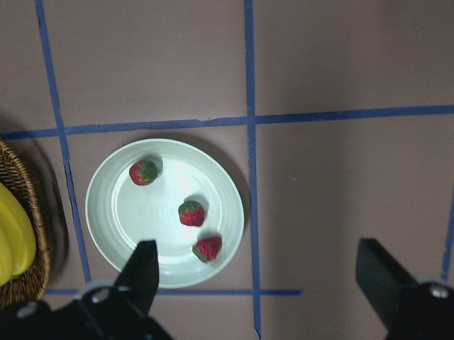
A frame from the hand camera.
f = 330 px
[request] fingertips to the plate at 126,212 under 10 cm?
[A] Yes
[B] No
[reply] [B] No
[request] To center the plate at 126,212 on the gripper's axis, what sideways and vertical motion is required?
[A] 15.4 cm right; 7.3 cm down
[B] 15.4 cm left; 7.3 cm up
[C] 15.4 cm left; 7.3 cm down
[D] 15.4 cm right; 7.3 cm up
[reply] [C] 15.4 cm left; 7.3 cm down
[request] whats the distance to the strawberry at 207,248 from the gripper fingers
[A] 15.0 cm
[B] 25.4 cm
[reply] [B] 25.4 cm
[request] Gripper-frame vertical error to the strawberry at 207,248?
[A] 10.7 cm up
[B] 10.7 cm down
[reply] [B] 10.7 cm down
